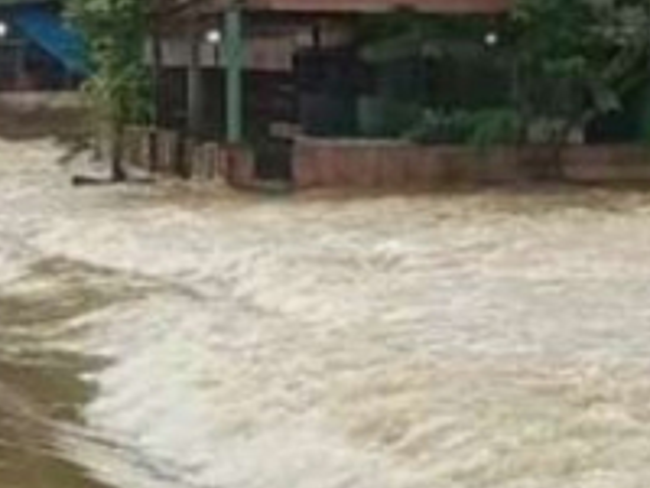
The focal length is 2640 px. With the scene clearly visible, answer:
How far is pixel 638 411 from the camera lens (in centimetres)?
1061

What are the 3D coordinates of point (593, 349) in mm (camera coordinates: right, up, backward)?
(1295, -510, -12775)

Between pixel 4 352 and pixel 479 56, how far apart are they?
12498mm

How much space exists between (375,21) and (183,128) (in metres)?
4.53

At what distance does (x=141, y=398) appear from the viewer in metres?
12.3

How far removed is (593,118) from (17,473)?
1635cm

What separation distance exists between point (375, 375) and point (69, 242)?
9421 millimetres

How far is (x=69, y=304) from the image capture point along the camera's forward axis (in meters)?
16.8

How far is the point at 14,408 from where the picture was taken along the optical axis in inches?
478

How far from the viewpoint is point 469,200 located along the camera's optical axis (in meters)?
23.0

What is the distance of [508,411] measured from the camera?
1059 cm

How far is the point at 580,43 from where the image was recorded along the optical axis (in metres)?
25.1

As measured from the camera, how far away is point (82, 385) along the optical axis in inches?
514

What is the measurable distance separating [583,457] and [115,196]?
1633 cm

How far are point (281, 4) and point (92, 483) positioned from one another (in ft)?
50.3

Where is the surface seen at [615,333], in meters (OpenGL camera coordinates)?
(1.48, -0.45, -13.42)

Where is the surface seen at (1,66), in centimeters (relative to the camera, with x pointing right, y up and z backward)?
(-555, 304, -4516)

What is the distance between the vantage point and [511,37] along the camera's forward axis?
25.7 m
